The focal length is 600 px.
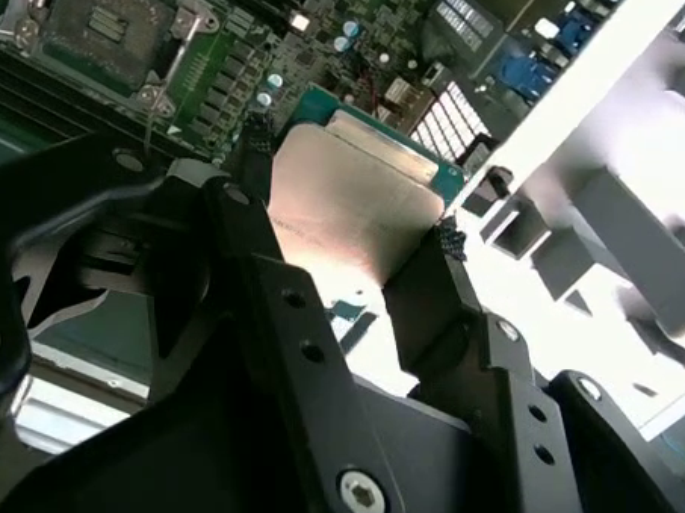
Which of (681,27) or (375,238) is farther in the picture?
(681,27)

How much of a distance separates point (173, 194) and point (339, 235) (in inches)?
1.95

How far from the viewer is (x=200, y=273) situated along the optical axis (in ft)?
0.332

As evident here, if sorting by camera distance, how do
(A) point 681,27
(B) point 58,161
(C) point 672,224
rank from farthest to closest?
(C) point 672,224 > (A) point 681,27 > (B) point 58,161

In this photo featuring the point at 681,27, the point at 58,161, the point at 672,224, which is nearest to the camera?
the point at 58,161

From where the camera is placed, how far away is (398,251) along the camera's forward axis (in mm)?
150

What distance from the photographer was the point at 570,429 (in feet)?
0.357

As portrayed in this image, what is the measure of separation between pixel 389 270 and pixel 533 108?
0.082 metres

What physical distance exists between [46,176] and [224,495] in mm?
56

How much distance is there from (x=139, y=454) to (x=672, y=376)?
540mm

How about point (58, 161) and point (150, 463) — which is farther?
point (58, 161)

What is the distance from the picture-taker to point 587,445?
0.346 ft

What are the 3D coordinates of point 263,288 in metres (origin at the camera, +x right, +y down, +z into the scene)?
(-0.011, 0.004, 0.084)

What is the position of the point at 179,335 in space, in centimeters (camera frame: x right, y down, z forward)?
(-2.8, 1.3, 10.0)

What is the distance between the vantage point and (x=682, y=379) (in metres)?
0.512

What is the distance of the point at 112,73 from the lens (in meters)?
0.321

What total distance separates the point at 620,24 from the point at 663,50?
0.674ft

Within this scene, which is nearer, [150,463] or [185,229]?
[150,463]

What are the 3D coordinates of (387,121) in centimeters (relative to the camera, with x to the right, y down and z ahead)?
(2.5, -7.4, 33.3)

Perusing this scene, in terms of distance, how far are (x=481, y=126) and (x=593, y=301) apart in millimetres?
256

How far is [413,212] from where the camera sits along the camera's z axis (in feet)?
0.472

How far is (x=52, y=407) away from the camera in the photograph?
1.558 feet

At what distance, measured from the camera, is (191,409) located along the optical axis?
0.233ft
